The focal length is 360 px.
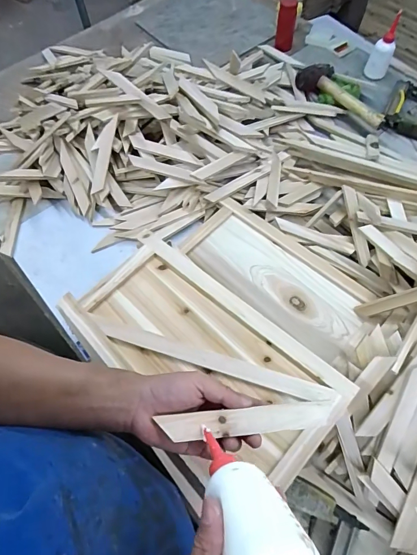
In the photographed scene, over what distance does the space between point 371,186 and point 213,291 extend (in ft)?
1.542

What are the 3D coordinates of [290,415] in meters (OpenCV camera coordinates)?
(0.091, 0.153, 0.397)

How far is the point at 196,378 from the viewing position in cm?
39.4

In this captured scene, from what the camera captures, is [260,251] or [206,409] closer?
[206,409]

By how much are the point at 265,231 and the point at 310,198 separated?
0.158 metres

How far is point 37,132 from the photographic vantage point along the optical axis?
94.2 cm

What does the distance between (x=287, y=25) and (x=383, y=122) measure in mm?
423

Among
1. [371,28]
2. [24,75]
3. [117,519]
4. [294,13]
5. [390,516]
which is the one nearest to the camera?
[117,519]

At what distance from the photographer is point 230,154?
0.833 meters

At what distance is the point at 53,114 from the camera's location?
2.994ft

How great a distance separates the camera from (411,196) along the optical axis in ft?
2.563

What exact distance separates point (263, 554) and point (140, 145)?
0.840 m

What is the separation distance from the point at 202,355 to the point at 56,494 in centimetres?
32.0

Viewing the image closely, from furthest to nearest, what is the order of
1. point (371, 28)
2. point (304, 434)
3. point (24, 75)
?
point (371, 28)
point (24, 75)
point (304, 434)

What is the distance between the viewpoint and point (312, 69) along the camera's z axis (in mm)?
980

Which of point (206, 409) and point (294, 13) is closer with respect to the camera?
point (206, 409)

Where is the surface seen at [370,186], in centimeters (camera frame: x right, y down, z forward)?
(37.1, -20.9, 81.8)

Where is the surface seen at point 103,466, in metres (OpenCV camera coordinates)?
(-0.101, 0.182, 0.343)

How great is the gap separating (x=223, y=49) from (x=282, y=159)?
0.531m

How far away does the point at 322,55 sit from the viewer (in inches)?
43.05

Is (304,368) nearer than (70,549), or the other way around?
(70,549)

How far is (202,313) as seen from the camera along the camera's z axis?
61.0 cm

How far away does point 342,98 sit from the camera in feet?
3.131
